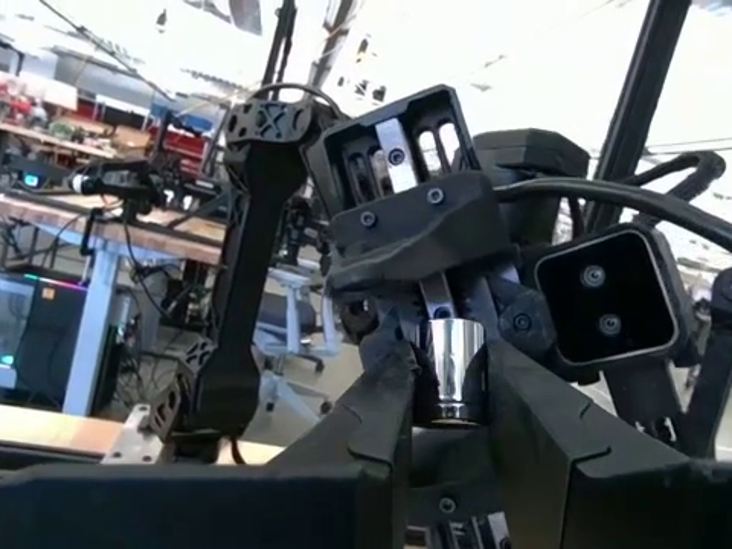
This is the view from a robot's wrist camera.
### How far does the camera sit from the shiny chrome cylindrical socket @ (452,371)? No need to be exact.
0.1 m

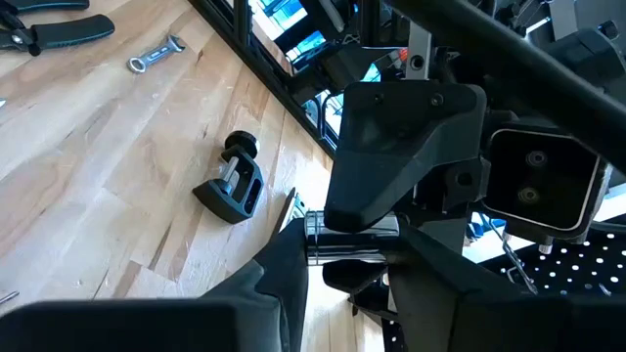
### How far does the camera sit from the short shiny metal socket @ (352,239)?
a: 0.1 m b: 0.2 m
a

